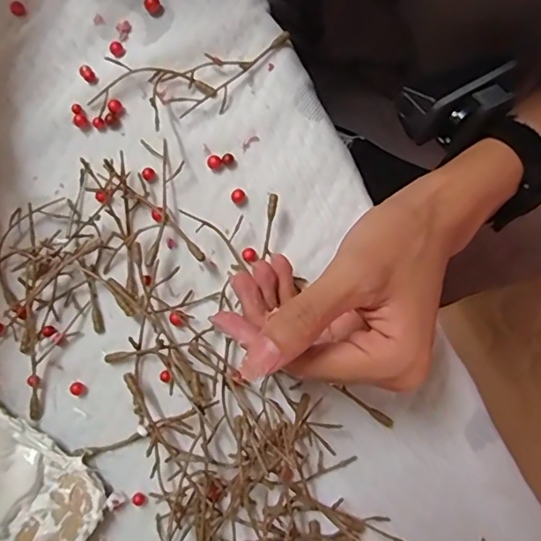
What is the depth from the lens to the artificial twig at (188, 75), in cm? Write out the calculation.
Edges: (106, 60), (289, 34)
Physical size across the line of sight ≈ 11.1 cm
Size in pixels = √((289 − 106)² + (60 − 34)²) = 185 px
Focal length ≈ 540 px
Depth = focal length × physical size / size in pixels = 540 × 11.1 / 185 = 32.4 cm
